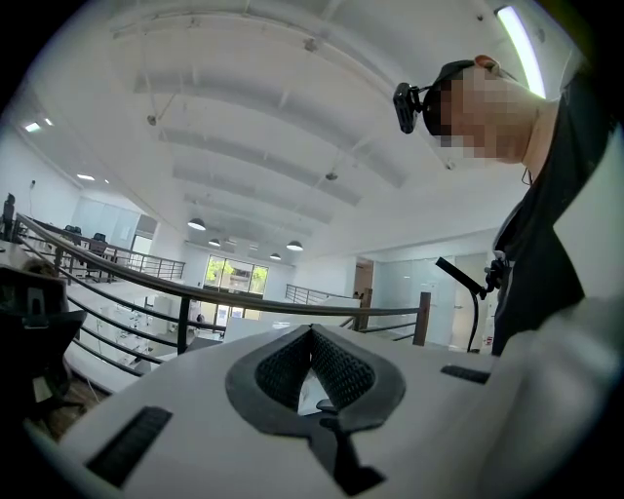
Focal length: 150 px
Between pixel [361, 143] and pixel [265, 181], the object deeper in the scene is pixel [265, 181].
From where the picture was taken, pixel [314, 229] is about 6.36 m away.
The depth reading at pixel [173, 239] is 4.59 m.
